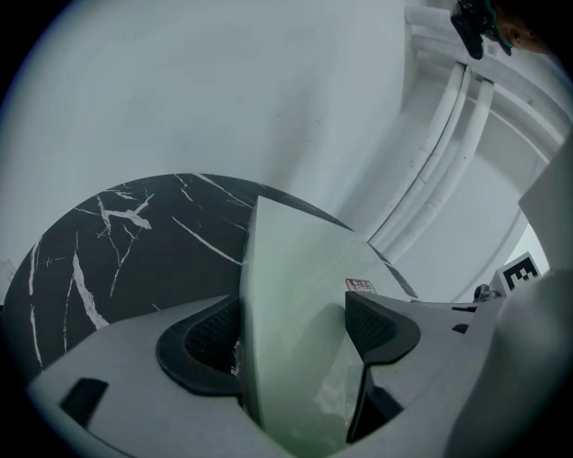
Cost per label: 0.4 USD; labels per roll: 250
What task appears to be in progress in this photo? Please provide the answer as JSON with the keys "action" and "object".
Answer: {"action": "gripping or handling", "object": "flat-sided, board-like item"}
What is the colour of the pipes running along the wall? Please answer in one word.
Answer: White
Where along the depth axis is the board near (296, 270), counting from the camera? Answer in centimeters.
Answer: 11 cm
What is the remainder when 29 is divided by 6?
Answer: The remainder when 29 is divided by 6 is 5.
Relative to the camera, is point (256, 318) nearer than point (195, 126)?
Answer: Yes
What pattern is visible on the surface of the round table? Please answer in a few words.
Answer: Marble-like pale veins
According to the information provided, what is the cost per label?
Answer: The cost per label is 0.4 USD.
